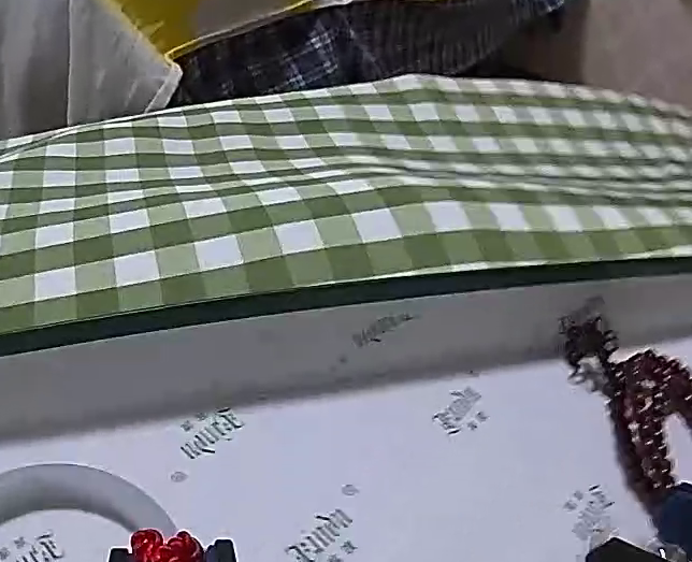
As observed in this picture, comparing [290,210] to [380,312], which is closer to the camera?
[380,312]

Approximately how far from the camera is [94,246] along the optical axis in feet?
0.75

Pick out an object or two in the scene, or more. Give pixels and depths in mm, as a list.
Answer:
- shallow white-lined box (57,374): 153 mm

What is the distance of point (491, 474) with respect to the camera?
17.4 cm

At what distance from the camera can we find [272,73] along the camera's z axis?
51.3cm

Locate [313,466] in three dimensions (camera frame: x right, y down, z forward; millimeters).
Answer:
(-8, 48, 167)

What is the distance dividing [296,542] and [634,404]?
113mm

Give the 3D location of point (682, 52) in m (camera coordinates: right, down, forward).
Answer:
(0.880, -0.599, 1.444)

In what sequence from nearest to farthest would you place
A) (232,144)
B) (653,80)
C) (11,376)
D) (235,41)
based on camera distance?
(11,376), (232,144), (235,41), (653,80)

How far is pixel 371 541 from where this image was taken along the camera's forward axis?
6.03 inches

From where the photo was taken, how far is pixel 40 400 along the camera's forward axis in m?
0.15

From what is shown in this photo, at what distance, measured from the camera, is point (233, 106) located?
0.36 metres

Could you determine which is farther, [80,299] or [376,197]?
[376,197]

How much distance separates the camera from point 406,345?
0.19 m

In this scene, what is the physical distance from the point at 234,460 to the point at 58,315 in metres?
0.08

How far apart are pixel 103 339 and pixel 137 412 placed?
2.6 centimetres

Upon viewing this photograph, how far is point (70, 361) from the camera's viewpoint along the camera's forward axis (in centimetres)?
15.3

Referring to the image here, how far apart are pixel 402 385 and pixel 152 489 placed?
0.259ft
